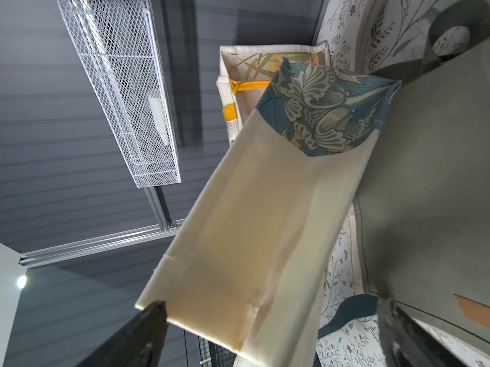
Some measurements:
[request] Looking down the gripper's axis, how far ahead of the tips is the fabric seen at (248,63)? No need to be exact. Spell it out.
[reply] forty-two centimetres
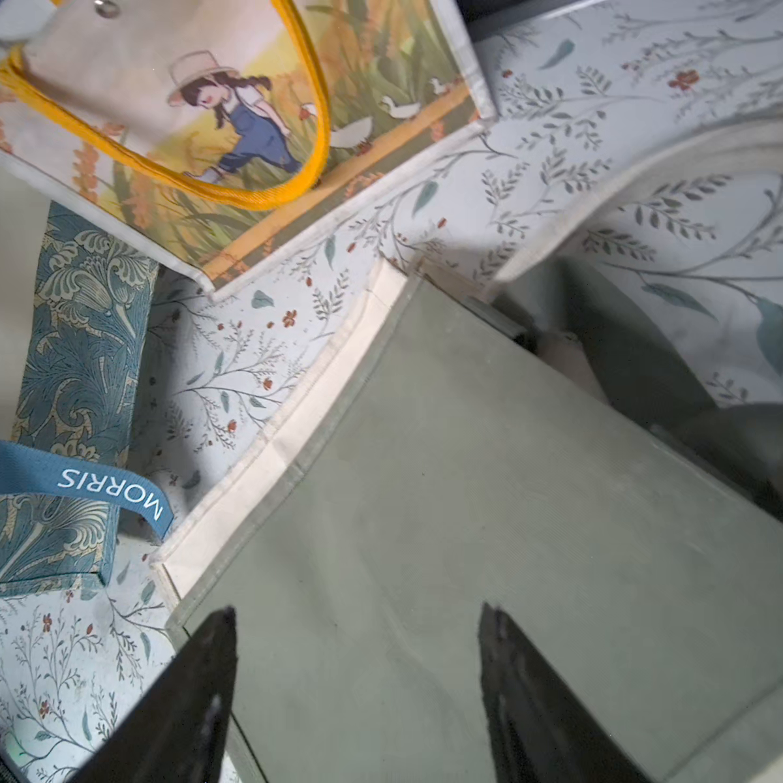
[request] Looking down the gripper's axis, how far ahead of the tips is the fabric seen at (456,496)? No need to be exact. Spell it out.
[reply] twelve centimetres
